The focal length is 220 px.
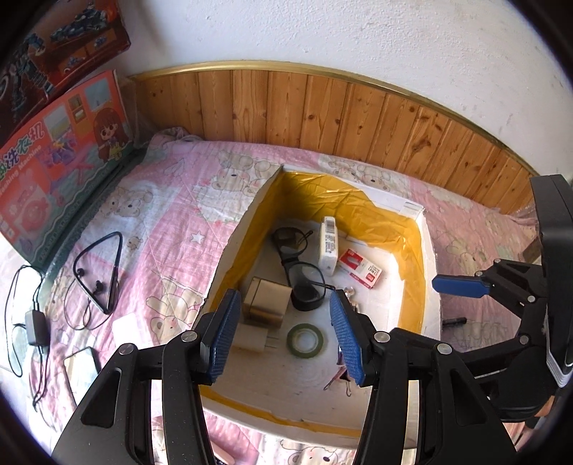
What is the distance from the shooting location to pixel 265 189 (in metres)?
0.281

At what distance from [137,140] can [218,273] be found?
60.7 cm

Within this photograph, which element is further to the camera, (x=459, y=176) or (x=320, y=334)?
(x=459, y=176)

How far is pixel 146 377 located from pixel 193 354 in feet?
0.080

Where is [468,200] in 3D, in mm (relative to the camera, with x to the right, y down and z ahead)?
(589, -117, 515)

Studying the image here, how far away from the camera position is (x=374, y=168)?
1.706 feet

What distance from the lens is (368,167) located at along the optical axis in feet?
1.717

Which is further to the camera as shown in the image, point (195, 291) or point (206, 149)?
point (206, 149)

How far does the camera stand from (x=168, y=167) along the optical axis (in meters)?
0.478

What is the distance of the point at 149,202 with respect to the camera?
1.323 ft

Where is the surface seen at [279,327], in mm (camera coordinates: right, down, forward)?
(-5, 117, 272)

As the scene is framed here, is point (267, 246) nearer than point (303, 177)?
No

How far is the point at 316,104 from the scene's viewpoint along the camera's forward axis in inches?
17.75

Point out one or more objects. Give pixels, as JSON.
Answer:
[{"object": "toy washing-machine carton", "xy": [54, 161]}, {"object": "phone", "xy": [81, 368]}]

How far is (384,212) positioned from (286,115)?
1.142ft

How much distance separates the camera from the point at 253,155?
511mm

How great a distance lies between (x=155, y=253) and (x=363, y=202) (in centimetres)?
34.5

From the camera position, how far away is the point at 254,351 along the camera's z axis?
0.843 ft
